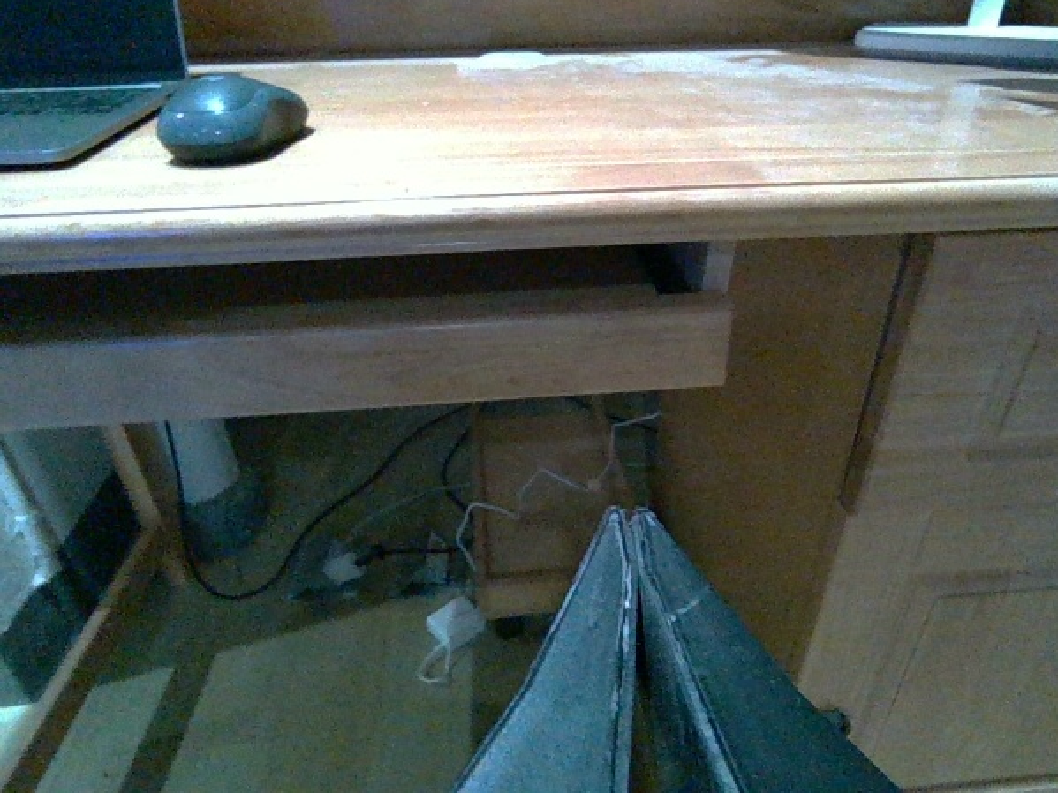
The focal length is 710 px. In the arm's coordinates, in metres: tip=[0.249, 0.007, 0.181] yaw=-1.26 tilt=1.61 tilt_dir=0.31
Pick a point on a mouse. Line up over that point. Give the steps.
Mouse: pixel (221, 117)
Spot straight below the gripper: (619, 684)
Error right in the picture ~ -0.187 m
Error up in the picture ~ 0.307 m
Picture right, in the arm's axes = (cos(yaw), sin(yaw)) = (cos(-1.26), sin(-1.26)) = (0.306, -0.952)
Picture up, in the arm's axes = (-sin(yaw), cos(yaw)) = (0.952, 0.306)
Move = error right * picture right + error up * picture up = -0.187 * (0.306, -0.952) + 0.307 * (0.952, 0.306) = (0.235, 0.272) m
New position = tip + move = (0.249, 0.007) + (0.235, 0.272) = (0.484, 0.279) m
Distance to move = sqrt(0.235**2 + 0.272**2) = 0.359 m
Lined up before moving (within 0.02 m)? 0.359 >= 0.02, so no
